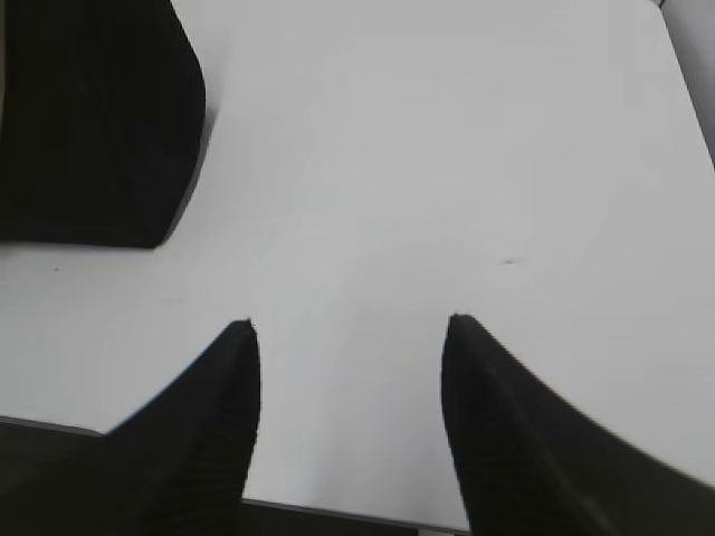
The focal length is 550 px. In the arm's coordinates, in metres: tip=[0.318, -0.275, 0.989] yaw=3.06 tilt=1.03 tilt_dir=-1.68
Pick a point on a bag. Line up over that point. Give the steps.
Bag: at (95, 124)
Going straight down, the gripper lands at: (334, 517)
Gap right in the image ~ -0.139 m
Gap up in the image ~ 0.191 m
Image right, in the arm's axes = (cos(yaw), sin(yaw)) = (cos(3.06), sin(3.06)) = (-0.997, 0.082)
Image up, in the arm's axes = (-sin(yaw), cos(yaw)) = (-0.082, -0.997)
Move = gap right * image right + gap up * image up = -0.139 * (-0.997, 0.082) + 0.191 * (-0.082, -0.997) = (0.123, -0.202) m
New position = tip + move = (0.318, -0.275) + (0.123, -0.202) = (0.441, -0.477) m
Distance to move = sqrt(0.123**2 + (-0.202)**2) = 0.237 m
Lined up already (within 0.02 m)? 0.237 >= 0.02, so no
